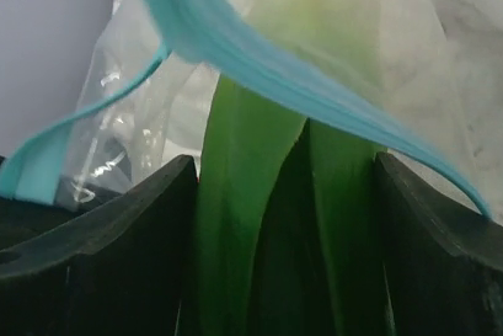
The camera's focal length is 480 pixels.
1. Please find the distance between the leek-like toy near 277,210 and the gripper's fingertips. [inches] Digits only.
1.5
